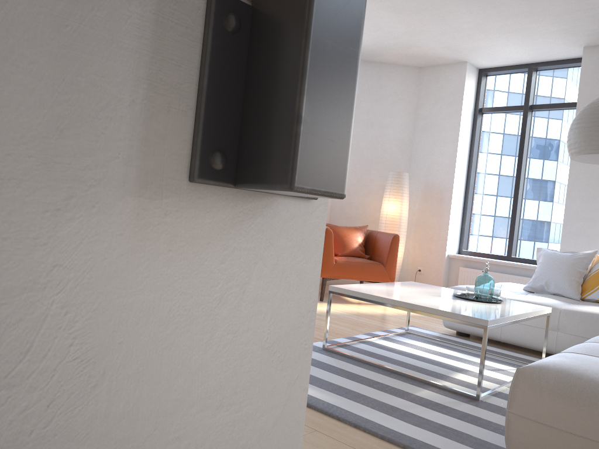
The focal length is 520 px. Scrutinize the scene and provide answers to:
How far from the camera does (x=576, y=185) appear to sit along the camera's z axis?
552cm

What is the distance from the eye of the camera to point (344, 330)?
4218 millimetres

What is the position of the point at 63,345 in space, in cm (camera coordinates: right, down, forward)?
(-12, 6, 27)

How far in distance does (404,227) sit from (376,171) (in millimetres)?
915

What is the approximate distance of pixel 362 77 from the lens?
22.4ft

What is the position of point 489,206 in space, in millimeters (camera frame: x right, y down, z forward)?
(2424, -227, 6604)

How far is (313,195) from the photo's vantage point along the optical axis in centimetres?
33

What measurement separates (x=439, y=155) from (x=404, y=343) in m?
3.38

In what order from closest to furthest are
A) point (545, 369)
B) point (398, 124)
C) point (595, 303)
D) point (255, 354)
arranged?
point (255, 354), point (545, 369), point (595, 303), point (398, 124)

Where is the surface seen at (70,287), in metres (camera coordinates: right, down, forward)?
(-0.12, 0.03, 0.27)

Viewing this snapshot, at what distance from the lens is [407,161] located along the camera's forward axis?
6.88 metres

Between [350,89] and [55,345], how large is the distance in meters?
0.23

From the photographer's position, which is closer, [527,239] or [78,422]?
[78,422]

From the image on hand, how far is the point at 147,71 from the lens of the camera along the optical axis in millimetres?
290

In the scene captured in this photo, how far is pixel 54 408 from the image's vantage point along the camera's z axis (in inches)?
10.6

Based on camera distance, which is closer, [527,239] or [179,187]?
[179,187]

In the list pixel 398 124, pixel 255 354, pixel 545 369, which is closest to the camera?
pixel 255 354

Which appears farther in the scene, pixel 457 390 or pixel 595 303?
pixel 595 303

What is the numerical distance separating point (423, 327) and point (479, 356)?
96 centimetres

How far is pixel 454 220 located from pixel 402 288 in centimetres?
313

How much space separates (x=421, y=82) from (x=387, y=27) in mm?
1442

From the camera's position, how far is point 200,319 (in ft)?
1.09

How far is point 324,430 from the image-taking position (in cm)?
219
